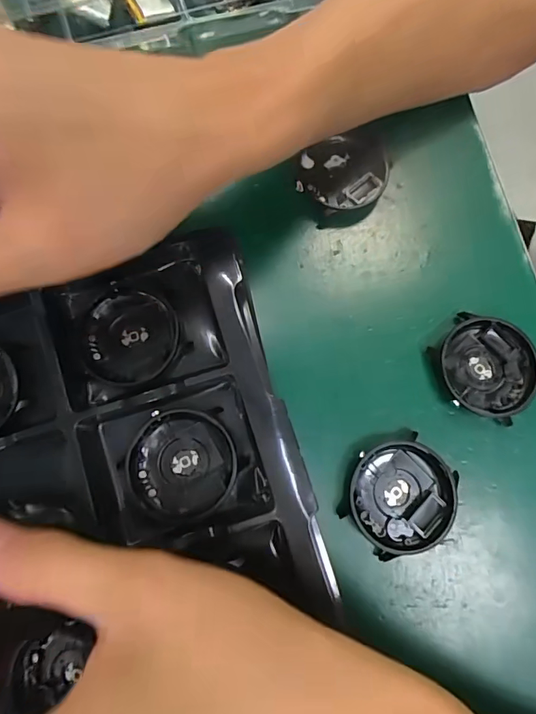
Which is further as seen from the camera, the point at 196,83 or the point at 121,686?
the point at 196,83

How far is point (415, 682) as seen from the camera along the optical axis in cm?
13.0

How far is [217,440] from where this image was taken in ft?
0.63

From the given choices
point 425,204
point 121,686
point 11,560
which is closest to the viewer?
point 121,686

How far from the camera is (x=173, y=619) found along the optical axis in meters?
0.12

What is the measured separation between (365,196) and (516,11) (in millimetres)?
101

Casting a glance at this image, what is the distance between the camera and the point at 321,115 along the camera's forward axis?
158mm

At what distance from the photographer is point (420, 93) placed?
0.663ft

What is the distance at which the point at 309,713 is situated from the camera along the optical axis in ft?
0.38

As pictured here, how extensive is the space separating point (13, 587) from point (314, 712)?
90 mm

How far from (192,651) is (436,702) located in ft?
0.23

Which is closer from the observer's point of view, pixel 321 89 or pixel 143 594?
pixel 143 594

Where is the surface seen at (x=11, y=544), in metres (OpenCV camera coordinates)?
(-0.079, 0.057, 0.139)

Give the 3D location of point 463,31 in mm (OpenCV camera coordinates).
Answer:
(86, -144, 185)

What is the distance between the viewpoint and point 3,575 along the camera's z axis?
0.13 metres

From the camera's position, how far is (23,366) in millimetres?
200

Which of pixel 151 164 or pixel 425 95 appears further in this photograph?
pixel 425 95

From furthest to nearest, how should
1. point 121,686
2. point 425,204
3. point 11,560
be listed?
1. point 425,204
2. point 11,560
3. point 121,686

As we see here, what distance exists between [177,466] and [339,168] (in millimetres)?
165

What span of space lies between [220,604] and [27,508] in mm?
97

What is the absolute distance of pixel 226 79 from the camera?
0.468 feet

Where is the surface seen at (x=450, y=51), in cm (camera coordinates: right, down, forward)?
(8.3, -13.8, 19.1)

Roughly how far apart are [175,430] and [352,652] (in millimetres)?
104
